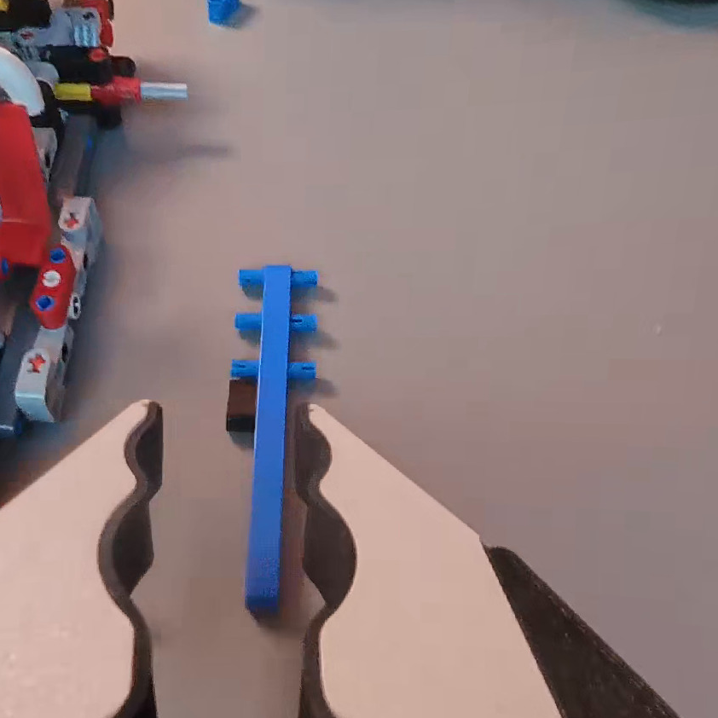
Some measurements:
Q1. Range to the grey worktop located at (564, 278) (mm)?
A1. 228 mm

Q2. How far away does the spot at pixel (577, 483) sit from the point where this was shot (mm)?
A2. 190 mm

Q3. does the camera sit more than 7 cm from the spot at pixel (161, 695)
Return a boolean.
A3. true

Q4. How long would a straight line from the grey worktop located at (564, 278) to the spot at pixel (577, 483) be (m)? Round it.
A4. 0.07 m

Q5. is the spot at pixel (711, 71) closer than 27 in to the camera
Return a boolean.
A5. true

